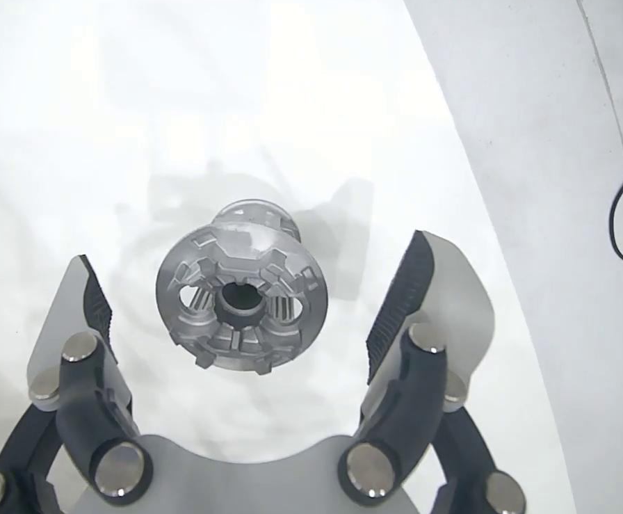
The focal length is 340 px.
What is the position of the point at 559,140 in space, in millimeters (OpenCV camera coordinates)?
(494, -227, 723)

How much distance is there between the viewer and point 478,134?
0.710m

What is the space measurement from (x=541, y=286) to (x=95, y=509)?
0.963 metres

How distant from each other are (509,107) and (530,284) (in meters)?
0.400

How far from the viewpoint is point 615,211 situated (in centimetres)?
79.3

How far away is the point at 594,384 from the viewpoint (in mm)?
954

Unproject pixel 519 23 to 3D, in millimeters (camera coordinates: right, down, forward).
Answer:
(386, -424, 632)

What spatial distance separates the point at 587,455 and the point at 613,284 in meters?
0.498

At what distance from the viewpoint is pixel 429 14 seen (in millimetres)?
619

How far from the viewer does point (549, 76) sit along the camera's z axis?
0.672 metres

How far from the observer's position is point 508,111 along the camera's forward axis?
0.695 meters

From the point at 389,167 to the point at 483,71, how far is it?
0.654 m

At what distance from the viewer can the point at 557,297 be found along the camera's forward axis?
0.861m

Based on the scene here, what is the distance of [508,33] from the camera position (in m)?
0.638

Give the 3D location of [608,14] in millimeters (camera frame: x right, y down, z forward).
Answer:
(553, -443, 631)

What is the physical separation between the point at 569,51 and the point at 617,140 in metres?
0.212

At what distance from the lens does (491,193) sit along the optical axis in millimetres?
762
